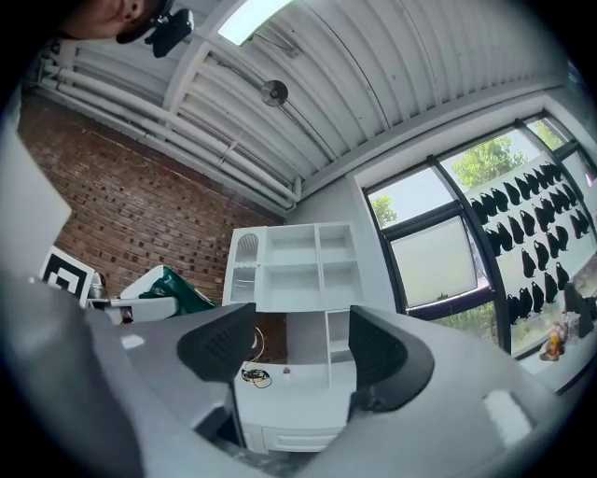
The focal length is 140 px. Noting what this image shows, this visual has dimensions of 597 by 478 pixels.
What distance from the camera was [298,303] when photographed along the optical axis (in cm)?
106.2

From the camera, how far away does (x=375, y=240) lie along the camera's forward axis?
1.123 m

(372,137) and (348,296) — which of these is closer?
(348,296)

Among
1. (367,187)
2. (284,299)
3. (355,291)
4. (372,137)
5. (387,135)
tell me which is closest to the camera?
(355,291)

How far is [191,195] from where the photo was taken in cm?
115.5

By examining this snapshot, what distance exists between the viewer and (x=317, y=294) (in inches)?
42.62

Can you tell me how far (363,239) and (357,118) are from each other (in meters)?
1.268

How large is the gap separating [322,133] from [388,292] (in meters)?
1.680

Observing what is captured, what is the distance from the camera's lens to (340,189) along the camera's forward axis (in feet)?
5.266

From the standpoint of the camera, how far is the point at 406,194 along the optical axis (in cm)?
136.9

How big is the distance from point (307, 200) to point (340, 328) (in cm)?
158.8

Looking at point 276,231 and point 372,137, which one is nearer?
point 276,231

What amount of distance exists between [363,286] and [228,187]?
1.707 metres

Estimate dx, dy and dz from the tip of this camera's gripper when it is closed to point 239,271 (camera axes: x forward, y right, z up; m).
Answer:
(0.866, -0.437, -0.204)

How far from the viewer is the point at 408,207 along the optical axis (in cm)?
132.3

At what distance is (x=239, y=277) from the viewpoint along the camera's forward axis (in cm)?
94.9

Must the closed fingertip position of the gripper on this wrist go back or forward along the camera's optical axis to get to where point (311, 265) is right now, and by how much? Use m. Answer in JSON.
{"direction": "forward", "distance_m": 0.904}

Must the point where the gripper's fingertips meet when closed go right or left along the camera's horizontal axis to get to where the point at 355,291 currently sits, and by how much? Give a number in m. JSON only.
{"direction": "right", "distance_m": 0.436}

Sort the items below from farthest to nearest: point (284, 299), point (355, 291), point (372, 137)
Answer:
point (372, 137)
point (284, 299)
point (355, 291)

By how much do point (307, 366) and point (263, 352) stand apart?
1.765 feet

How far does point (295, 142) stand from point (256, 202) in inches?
34.73

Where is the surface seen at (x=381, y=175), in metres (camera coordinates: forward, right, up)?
(1.466, 0.984, 0.733)

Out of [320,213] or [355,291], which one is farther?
[320,213]

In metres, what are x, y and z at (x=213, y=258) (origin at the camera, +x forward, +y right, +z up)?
(1.150, -0.782, -0.197)

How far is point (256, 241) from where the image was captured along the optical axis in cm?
107.1

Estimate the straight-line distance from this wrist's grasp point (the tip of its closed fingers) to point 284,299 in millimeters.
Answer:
1090

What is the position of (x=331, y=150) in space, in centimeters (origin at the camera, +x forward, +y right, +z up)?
(153.5, 38.8, 103.9)
